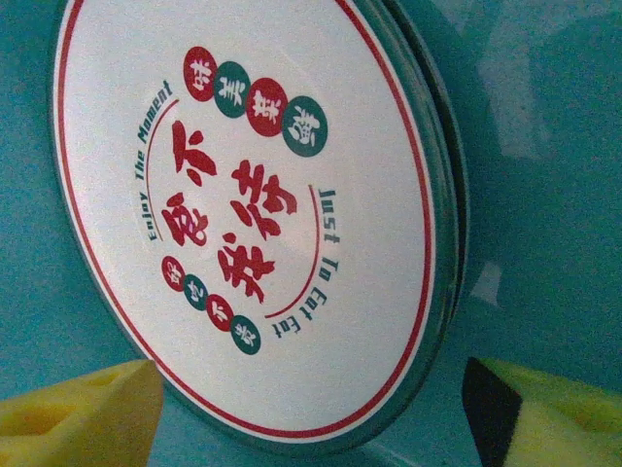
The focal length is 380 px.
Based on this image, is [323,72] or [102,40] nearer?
[323,72]

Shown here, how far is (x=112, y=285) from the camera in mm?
182

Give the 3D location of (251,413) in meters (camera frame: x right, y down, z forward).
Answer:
(-0.022, 0.071, 0.150)

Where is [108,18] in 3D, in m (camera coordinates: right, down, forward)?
(-0.068, -0.074, 0.129)

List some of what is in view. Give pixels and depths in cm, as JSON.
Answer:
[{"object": "red-rimmed plate", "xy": [243, 213], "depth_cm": 13.1}]

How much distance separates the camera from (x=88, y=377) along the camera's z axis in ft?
0.263

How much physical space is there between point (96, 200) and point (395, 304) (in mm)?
141

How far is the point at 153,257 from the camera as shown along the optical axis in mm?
169

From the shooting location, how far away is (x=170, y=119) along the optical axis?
13.7 centimetres

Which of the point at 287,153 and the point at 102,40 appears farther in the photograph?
the point at 102,40

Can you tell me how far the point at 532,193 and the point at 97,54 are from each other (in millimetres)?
150

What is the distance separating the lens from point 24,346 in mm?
176

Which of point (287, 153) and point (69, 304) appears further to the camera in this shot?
point (69, 304)

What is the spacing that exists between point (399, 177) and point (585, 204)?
0.044 metres

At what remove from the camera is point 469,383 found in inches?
3.57

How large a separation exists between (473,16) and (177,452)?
18.0cm

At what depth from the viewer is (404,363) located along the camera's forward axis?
0.351 ft

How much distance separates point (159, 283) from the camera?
171 mm
